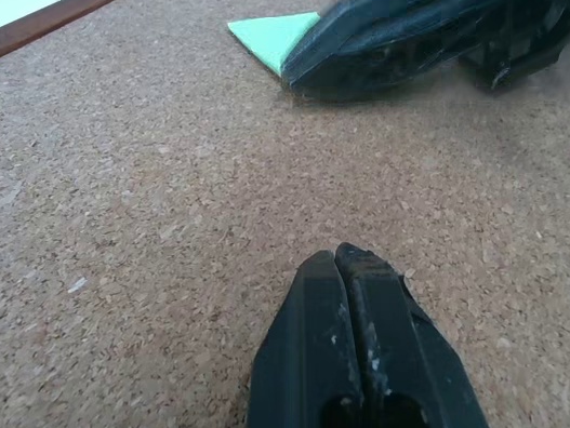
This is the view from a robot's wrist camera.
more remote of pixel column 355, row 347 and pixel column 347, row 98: pixel column 347, row 98
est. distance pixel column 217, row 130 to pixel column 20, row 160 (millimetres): 62
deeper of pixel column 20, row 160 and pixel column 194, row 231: pixel column 20, row 160
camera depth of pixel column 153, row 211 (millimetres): 120
